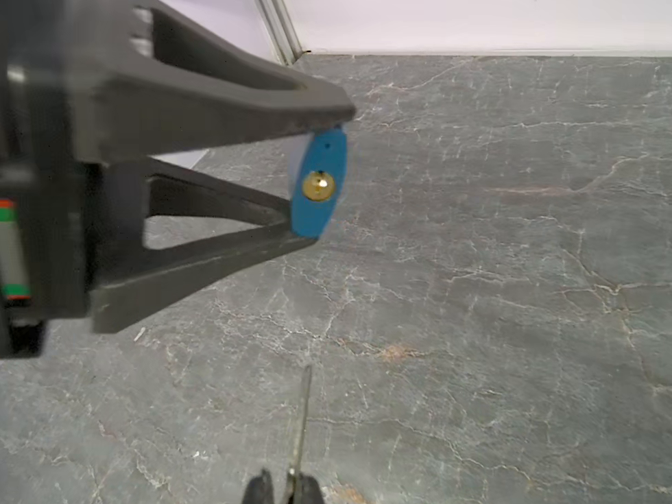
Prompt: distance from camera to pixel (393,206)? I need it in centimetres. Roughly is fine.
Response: I'd estimate 46 centimetres.

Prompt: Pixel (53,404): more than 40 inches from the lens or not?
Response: no

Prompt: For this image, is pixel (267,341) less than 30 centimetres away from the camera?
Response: no

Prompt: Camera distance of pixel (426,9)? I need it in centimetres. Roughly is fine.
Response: Maybe 61 centimetres.

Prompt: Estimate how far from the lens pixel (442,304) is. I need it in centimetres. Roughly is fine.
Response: The depth is 38 centimetres.

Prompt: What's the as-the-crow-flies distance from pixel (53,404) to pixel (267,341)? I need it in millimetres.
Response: Looks like 245 millimetres.

